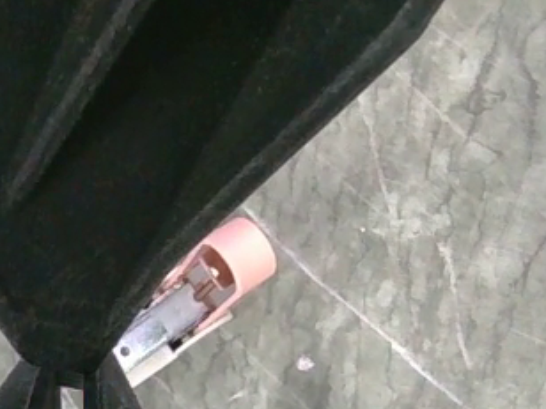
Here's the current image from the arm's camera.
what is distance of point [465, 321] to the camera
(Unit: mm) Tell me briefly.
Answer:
299 mm.
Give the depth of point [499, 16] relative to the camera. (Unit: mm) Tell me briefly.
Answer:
Around 307 mm.
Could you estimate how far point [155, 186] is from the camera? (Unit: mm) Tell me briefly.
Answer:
Somewhere near 94 mm.
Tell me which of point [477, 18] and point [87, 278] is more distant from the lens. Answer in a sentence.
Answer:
The farther one is point [477, 18].
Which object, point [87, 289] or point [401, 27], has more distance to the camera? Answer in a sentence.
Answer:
I think point [87, 289].
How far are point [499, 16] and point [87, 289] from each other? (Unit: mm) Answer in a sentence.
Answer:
I get 244 mm.
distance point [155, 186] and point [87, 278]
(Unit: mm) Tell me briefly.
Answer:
~17 mm
